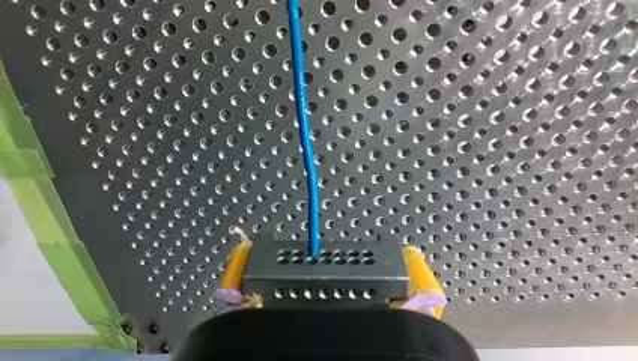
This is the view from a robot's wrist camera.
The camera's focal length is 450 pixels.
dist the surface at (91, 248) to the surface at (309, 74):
25.2 cm
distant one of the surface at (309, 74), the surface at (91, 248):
the surface at (91, 248)
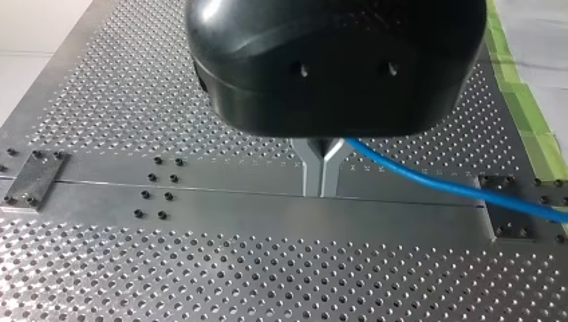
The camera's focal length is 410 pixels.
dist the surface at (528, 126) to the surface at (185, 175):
52.4 cm
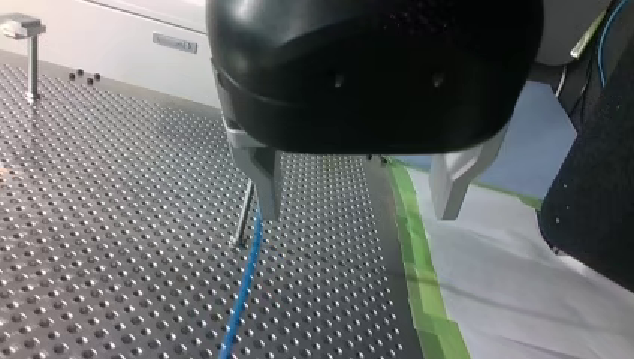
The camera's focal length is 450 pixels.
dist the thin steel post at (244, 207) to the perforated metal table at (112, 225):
13.2 cm
